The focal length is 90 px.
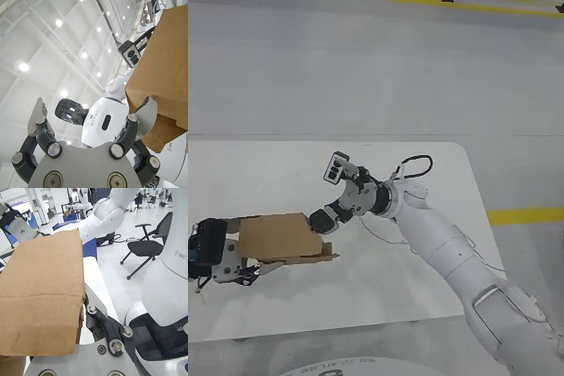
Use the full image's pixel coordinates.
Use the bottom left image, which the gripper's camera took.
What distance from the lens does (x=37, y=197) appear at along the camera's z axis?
192.54 inches

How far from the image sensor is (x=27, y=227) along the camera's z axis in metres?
0.167

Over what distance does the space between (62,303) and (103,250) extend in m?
2.413

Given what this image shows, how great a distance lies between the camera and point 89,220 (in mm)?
336

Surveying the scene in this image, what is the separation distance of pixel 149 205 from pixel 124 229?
4.218 meters

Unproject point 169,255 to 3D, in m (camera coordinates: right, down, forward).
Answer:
(0.188, -0.066, 0.247)

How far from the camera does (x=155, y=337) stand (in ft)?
2.224

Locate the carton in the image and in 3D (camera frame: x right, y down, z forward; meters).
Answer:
(38, 288), at (-0.043, 0.005, 0.067)

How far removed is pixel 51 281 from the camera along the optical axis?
7.2 cm

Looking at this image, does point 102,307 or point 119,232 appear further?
point 119,232

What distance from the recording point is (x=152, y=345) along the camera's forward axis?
64.9 centimetres

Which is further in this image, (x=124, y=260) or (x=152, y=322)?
(x=124, y=260)

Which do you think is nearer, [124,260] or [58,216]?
[124,260]

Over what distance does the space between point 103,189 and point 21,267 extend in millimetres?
5675

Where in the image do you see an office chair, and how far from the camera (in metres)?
(146, 246), 1.360 metres

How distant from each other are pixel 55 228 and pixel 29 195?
6.212 meters

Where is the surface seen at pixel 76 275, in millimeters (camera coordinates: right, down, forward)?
(-15, -6, 79)

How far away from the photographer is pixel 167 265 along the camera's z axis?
254 millimetres

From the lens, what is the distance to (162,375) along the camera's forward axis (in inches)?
18.71
